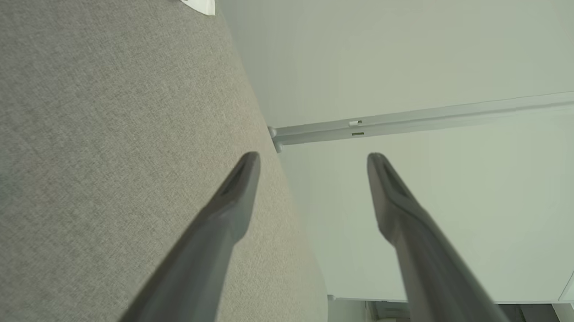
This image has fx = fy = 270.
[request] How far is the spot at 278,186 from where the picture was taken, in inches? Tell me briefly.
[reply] The spot at 278,186 lies at roughly 17.8 in from the camera.
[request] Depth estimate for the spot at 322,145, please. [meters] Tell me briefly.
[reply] From the viewpoint of this photo, the spot at 322,145 is 0.787 m away.
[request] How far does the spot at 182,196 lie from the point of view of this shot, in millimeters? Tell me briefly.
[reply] Looking through the camera, the spot at 182,196 is about 235 mm away.
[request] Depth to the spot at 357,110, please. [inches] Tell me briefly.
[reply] The distance between the lens and the spot at 357,110 is 27.1 in.
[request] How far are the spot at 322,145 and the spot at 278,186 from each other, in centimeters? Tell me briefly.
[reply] The spot at 322,145 and the spot at 278,186 are 36.6 cm apart.
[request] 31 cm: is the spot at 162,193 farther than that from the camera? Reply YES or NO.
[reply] NO
